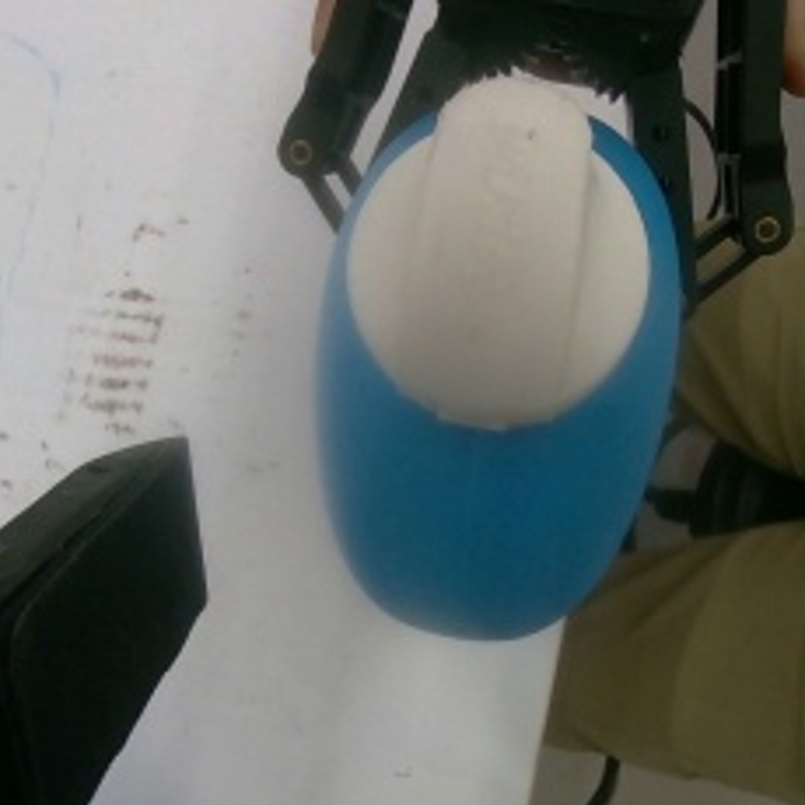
Operator: How far is the white flip cap from me, looking through this camera?
Robot: About 7.7 cm
Operator: For my lab report, what is the width of the white flip cap?
Robot: About 3.4 cm
